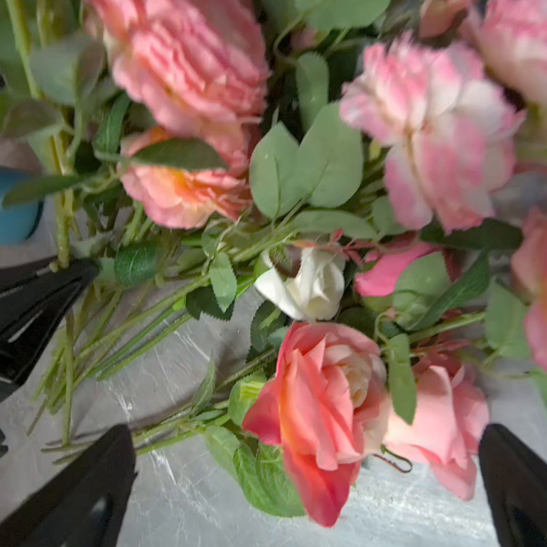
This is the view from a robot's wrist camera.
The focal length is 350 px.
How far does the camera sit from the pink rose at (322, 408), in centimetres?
About 17.0 cm.
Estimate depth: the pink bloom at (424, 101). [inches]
About 4.6 in.
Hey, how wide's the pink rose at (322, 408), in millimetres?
About 65 mm.
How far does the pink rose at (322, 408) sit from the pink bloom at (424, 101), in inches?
About 5.2 in.
